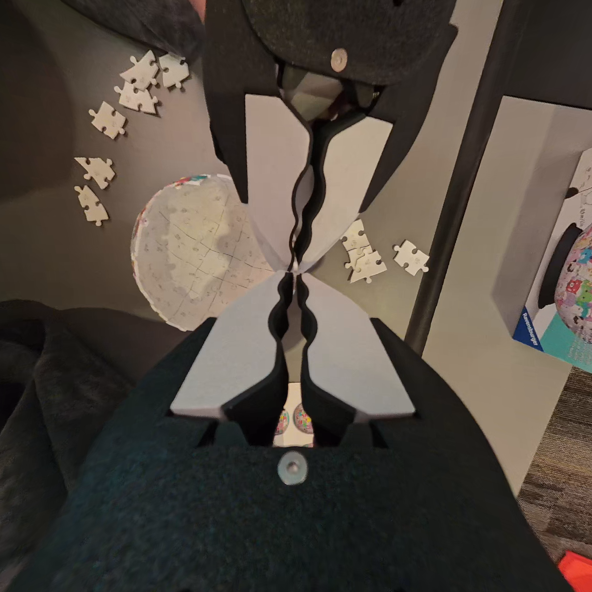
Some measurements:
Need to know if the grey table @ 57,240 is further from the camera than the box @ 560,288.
Yes
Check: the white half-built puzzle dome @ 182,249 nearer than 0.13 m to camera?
No
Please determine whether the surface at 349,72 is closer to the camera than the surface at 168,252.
Yes
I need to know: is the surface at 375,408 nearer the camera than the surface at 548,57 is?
Yes
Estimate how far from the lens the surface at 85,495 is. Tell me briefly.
0.048 m from the camera.
